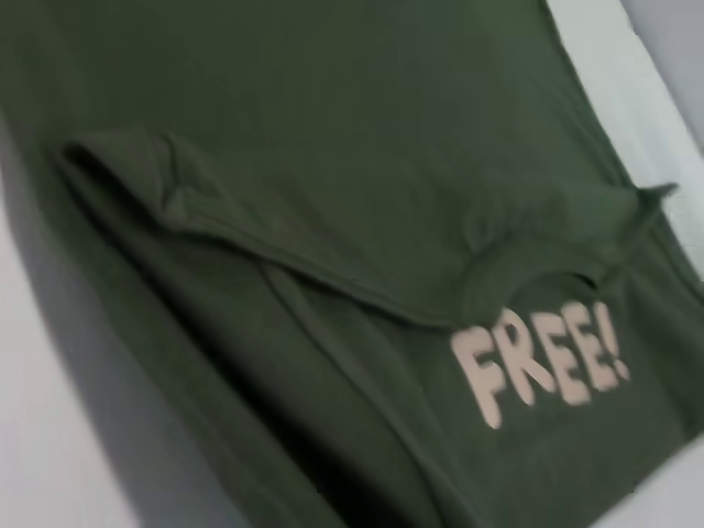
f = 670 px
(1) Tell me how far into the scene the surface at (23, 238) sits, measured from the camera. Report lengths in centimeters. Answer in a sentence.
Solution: It's 19.7 centimeters away.
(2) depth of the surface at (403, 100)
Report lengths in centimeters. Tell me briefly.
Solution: Around 36.3 centimeters.
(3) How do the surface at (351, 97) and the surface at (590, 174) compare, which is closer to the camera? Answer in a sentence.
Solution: That's the surface at (351, 97).
